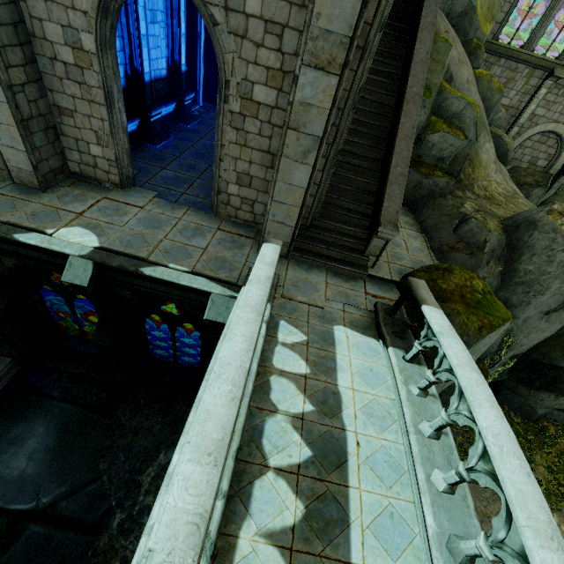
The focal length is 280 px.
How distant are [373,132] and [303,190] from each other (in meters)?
3.94

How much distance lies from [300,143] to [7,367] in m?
12.3

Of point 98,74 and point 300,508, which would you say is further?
point 98,74

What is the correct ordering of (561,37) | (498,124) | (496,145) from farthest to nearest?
(561,37) > (498,124) > (496,145)

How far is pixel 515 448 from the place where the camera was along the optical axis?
3.04 m

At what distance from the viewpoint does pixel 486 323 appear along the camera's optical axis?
256 inches

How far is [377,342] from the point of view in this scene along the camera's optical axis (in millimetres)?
6121

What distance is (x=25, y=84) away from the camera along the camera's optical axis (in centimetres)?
625

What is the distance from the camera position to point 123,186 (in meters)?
8.20

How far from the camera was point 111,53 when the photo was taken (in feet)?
20.5

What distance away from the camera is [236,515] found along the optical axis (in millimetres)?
3273

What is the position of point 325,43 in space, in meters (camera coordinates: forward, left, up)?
(4.62, -0.71, 3.91)

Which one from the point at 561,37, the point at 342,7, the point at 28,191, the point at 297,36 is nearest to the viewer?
the point at 342,7

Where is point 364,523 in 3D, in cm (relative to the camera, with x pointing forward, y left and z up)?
(349, -102, -298)

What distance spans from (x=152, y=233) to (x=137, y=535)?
27.2ft

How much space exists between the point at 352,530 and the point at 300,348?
2.66 meters

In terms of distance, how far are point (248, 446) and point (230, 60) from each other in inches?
280

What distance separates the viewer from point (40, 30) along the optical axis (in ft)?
19.6

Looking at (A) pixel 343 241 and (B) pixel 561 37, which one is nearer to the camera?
(A) pixel 343 241

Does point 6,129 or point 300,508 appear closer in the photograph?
point 300,508

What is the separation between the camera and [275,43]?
18.1 feet

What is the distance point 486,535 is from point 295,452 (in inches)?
86.3

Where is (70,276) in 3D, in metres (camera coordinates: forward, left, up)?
(6.14, 4.60, 0.12)
